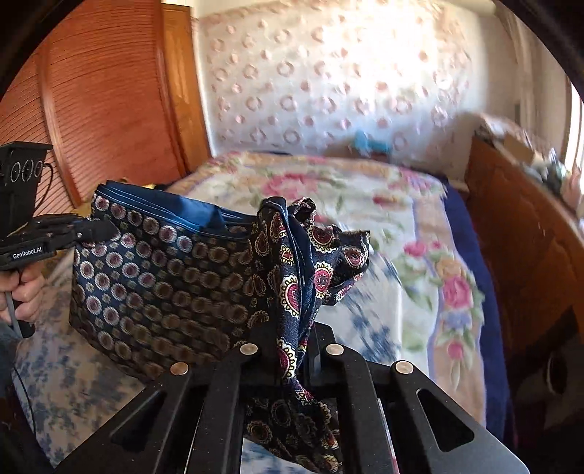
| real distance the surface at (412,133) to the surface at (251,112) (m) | 1.34 |
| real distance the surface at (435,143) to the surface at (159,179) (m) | 1.92 |
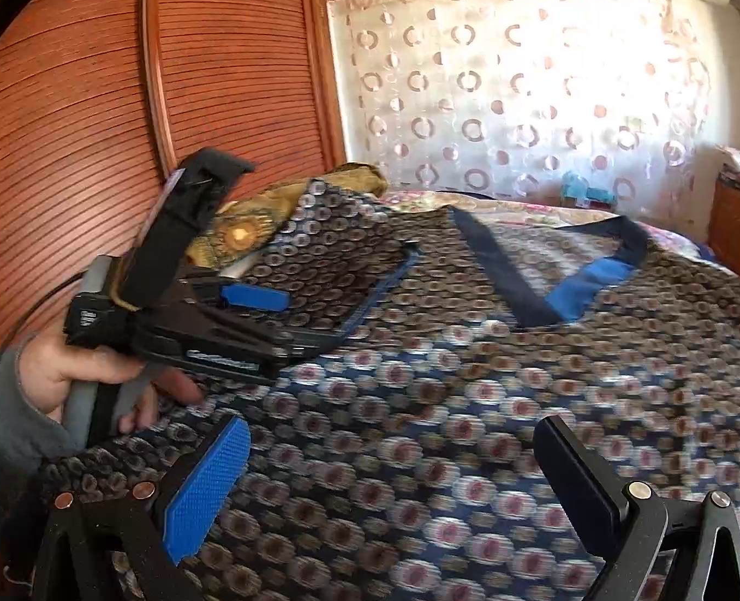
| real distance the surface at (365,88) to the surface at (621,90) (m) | 1.56 |
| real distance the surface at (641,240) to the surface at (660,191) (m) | 1.77 |
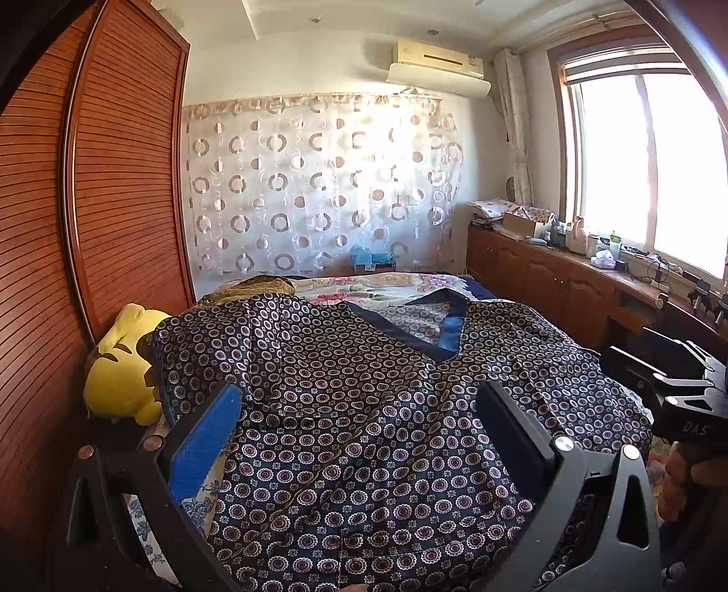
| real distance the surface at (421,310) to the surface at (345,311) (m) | 0.15 |
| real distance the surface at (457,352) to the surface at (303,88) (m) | 2.19 |
